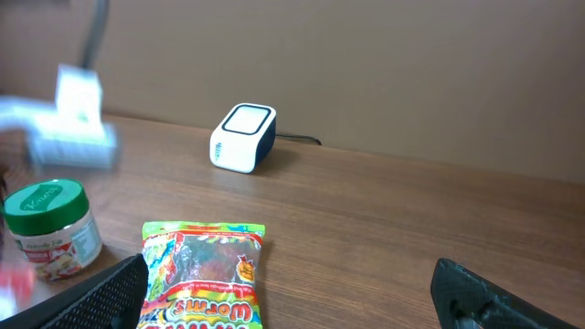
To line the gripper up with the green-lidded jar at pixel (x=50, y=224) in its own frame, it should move 22 cm left and 9 cm down.
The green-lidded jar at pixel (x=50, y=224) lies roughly 29 cm from the fingertips.
